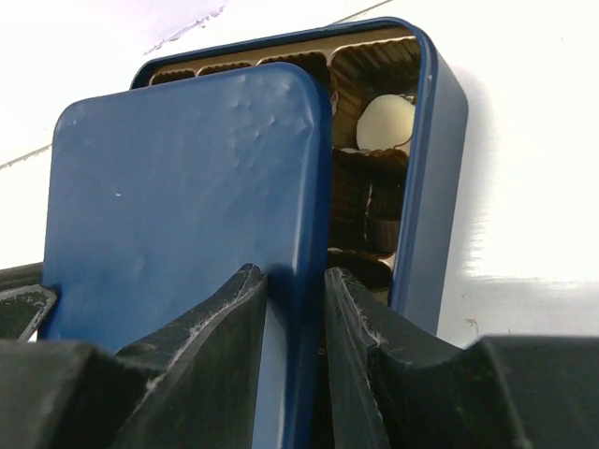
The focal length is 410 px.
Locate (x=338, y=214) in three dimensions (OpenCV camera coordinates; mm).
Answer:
(18, -5, 189)

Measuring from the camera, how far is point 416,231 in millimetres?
144

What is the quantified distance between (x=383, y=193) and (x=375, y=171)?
1.5cm

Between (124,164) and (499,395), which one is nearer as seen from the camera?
(499,395)

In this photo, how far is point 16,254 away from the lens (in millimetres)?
441

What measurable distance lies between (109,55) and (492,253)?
33.4cm

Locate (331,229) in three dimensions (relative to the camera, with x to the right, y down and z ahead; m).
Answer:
(0.015, 0.002, 0.186)

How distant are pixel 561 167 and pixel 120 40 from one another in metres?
0.319

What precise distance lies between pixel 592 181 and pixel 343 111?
0.106 m

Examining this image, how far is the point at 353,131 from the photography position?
19.2cm

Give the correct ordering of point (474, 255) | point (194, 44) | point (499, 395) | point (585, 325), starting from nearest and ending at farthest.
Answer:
point (499, 395) < point (585, 325) < point (474, 255) < point (194, 44)

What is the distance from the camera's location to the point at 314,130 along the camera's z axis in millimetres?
145

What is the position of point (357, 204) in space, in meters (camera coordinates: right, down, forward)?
(0.029, -0.010, 0.199)

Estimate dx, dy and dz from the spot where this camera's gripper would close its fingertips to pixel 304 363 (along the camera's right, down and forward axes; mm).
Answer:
(4, 31, -7)

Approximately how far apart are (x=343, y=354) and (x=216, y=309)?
0.106 feet

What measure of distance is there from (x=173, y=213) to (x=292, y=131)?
0.221 ft

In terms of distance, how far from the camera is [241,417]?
9.6 cm

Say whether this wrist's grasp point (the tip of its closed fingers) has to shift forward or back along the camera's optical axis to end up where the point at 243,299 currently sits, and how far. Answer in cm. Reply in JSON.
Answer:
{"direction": "back", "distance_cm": 4.4}

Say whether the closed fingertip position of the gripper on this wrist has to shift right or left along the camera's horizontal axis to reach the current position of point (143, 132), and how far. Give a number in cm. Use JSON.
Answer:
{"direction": "left", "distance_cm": 7.2}

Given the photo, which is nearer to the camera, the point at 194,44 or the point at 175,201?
the point at 175,201

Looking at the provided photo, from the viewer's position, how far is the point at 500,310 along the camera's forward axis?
0.172 meters

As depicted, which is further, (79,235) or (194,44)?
(194,44)

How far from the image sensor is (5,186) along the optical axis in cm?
47.9

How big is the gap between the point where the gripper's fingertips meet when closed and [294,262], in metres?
0.008

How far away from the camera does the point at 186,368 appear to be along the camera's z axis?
0.057 meters

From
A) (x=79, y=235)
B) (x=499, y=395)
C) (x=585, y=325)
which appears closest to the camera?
(x=499, y=395)

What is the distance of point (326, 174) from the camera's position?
0.484ft
